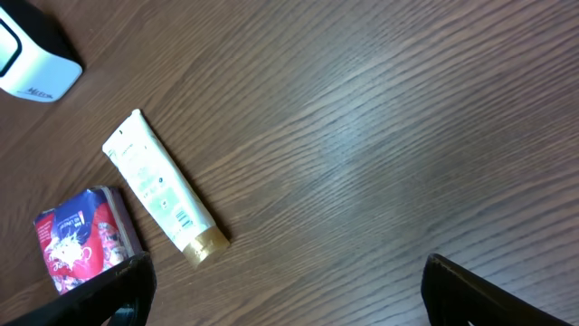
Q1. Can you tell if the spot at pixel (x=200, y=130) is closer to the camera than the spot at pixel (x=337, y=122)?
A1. nope

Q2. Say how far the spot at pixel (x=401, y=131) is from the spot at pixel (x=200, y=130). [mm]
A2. about 228 millimeters

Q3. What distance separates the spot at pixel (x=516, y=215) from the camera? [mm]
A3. about 256 millimeters

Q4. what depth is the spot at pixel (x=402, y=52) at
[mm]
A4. about 275 millimeters

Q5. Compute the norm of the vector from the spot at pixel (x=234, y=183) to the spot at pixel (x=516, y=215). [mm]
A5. about 280 millimeters

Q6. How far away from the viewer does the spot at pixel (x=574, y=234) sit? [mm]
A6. about 244 millimeters

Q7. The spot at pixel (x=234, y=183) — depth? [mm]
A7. about 347 millimeters

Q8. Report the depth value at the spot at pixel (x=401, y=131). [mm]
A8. about 281 millimeters

